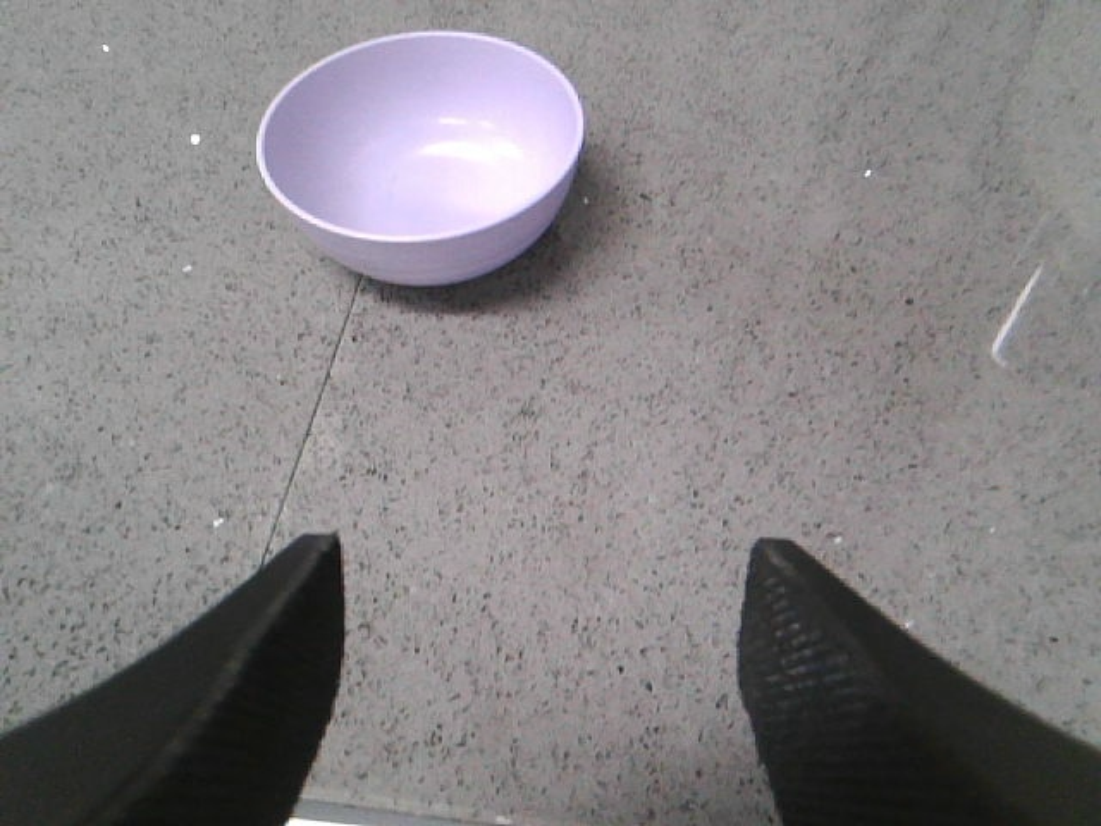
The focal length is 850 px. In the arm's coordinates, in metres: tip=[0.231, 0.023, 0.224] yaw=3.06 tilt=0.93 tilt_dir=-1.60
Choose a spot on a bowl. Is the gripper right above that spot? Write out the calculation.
Bowl: at (422, 150)
Where the gripper would land: (576, 774)
Error right in the picture ≈ -0.070 m
Error up in the picture ≈ 0.269 m
Picture right, in the arm's axes = (cos(yaw), sin(yaw)) = (cos(3.06), sin(3.06)) = (-0.997, 0.082)
Picture up, in the arm's axes = (-sin(yaw), cos(yaw)) = (-0.082, -0.997)
Move = error right × picture right + error up × picture up = -0.070 × (-0.997, 0.082) + 0.269 × (-0.082, -0.997) = (0.048, -0.274) m
Target = tip + move = (0.231, 0.023) + (0.048, -0.274) = (0.279, -0.251) m
Length of the move = √(0.048² + (-0.274)²) = 0.278 m
Lined up (within 0.02 m)? 0.278 ≥ 0.02, so no
